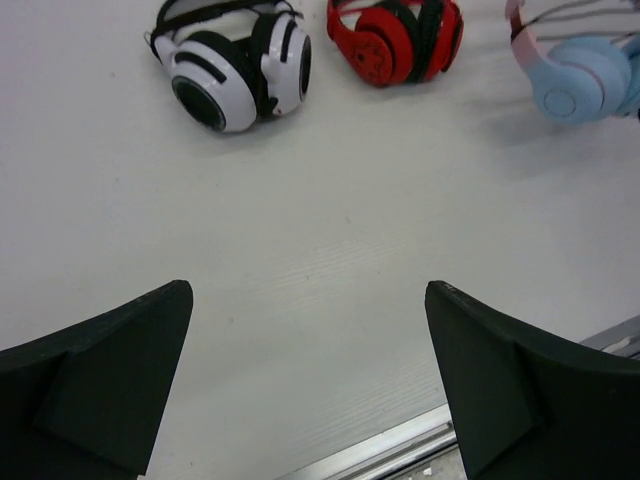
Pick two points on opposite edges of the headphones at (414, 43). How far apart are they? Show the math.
Real span: about 14.0 cm
Endpoints: (335, 43), (459, 43)
Apparent span = 459 - 335 = 124 px
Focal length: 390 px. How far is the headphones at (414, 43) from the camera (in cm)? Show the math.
Depth = focal length * real span / apparent span = 390 * 14.0 / 124 = 44.0 cm
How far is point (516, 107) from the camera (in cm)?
50.2
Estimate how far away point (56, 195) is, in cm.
38.8
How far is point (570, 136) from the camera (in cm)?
50.1
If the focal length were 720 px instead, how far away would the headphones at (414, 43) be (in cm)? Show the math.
Depth = focal length * real span / apparent span = 720 * 14.0 / 124 = 81.3 cm
